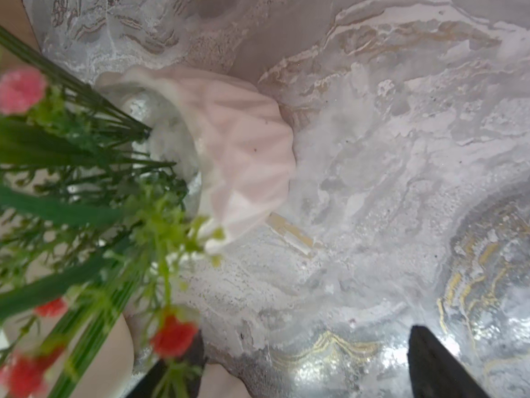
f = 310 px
how much further does the gripper need to advance to be level with the white flower pot at 232,144
Tell me briefly.
5.8cm along the approach axis.
From the end effector's own viewpoint, up or down to point at the white flower pot at 232,144? Tell me briefly.
Up in the wrist-cam view.
To get my fingers lined up with the white flower pot at 232,144, which way and how far do I move sideways? Tell me briefly.
From here, 3.0cm to the left.
